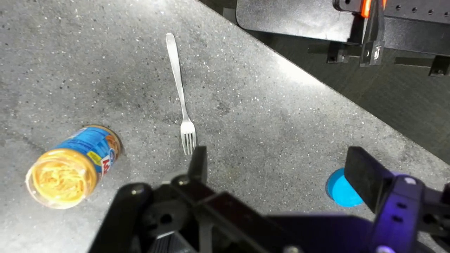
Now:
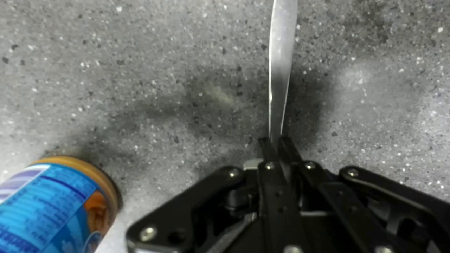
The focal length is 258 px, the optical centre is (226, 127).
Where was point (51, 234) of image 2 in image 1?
[96, 143]
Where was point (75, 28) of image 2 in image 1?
[88, 68]
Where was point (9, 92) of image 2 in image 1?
[63, 101]
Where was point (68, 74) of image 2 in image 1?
[87, 87]
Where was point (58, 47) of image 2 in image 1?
[82, 77]
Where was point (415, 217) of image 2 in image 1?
on the gripper
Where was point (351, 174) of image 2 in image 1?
on the gripper
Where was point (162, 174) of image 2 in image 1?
[137, 123]
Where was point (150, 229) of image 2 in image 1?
on the gripper
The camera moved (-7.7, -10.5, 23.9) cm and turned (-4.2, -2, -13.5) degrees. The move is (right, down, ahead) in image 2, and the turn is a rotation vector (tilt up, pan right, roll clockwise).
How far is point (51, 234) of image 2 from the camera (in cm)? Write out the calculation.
Same point in image 1: (96, 143)
Lens distortion: small
Without the rotation = (96, 143) rotated by (4.2, 2, 13.5) degrees = (109, 95)
Shift in y = 95 - 234 = -139 px
Pixels from centre = 95 - 127 = -32 px
Depth = (focal length * move down - pixels from centre * move ahead) / shift = (258 * (-10.5) - (-32) * 23.9) / (-139) = (-2709 - (-764.8)) / (-139) = -1944.2 / (-139) = 14.0 cm
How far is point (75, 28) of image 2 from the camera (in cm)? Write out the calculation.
Same point in image 1: (88, 68)
Lens distortion: small
Without the rotation = (88, 68) rotated by (4.2, 2, 13.5) degrees = (116, 19)
Shift in x = 116 - 75 = 41 px
Pixels from centre = 116 - 226 = -110 px
Depth = (focal length * move right - pixels from centre * move ahead) / shift = (258 * (-7.7) - (-110) * 23.9) / 41 = (-1986.6 - (-2629)) / 41 = 642.4 / 41 = 15.7 cm
